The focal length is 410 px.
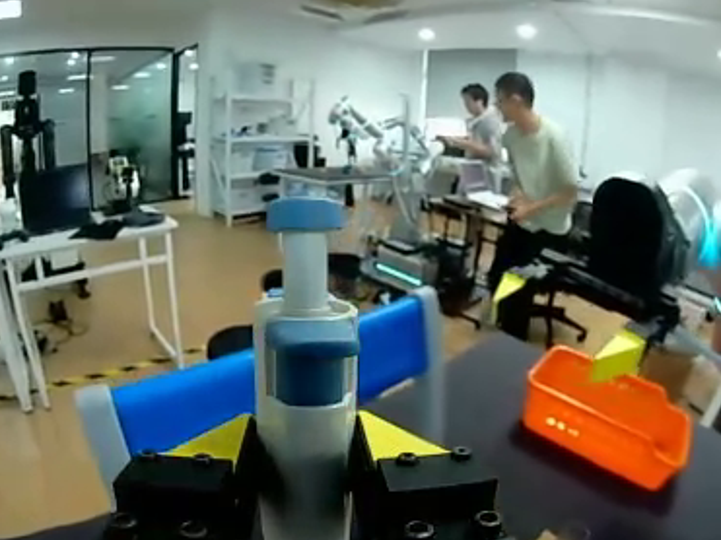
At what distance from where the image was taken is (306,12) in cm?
416.0

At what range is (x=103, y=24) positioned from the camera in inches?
153.60

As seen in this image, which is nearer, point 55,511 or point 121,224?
point 55,511

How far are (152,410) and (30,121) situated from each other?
2.90 m

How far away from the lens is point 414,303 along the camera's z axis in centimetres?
35.9

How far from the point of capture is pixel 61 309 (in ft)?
6.98

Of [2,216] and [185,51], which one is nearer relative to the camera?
[2,216]

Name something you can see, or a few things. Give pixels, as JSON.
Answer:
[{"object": "pipette", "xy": [306, 340]}]

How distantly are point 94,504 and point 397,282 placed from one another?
7.651 feet

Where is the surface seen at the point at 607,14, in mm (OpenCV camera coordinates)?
(2308, -2208, 2669)

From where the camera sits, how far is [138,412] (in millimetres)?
203

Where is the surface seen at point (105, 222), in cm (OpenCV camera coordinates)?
(-108.7, -20.5, 152.6)

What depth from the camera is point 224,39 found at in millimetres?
4081

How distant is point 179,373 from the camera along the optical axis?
23.0cm

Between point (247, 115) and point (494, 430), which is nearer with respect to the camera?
point (494, 430)

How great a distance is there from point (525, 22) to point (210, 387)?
4.72m

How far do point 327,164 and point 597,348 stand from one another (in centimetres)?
420.7

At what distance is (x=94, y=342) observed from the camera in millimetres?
1937
